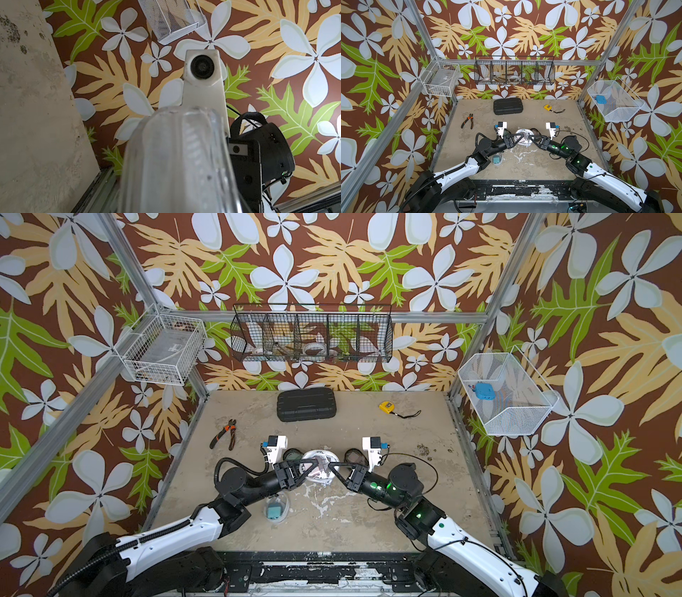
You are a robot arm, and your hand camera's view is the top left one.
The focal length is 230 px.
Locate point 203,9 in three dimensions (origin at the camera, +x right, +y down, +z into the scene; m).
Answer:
(0.098, -0.270, 0.649)

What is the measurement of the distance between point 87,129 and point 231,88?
17.86 inches

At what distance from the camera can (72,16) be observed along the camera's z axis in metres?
0.684

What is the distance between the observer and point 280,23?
2.109ft

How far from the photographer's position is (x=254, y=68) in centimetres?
67.0

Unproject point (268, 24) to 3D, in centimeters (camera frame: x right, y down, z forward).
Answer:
(29.1, -22.9, 64.5)

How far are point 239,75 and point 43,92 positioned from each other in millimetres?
513

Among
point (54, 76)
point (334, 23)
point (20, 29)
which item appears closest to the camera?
point (20, 29)

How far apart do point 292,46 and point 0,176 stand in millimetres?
722

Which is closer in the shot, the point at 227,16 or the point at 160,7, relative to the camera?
the point at 160,7

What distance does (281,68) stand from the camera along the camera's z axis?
2.183ft

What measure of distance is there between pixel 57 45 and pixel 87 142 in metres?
0.293

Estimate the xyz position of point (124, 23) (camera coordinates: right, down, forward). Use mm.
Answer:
(-139, -236, 677)

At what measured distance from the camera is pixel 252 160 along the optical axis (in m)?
0.210

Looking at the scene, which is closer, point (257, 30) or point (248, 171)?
point (248, 171)

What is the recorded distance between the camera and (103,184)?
0.667 metres

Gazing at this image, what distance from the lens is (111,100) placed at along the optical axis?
2.365ft

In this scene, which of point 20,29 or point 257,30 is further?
point 257,30

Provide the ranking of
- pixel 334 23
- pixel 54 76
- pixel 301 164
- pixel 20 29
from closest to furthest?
pixel 20 29 < pixel 54 76 < pixel 334 23 < pixel 301 164

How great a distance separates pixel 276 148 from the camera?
26.2cm

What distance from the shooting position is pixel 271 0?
0.634 meters

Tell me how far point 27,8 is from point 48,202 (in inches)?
16.25

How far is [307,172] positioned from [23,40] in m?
0.834
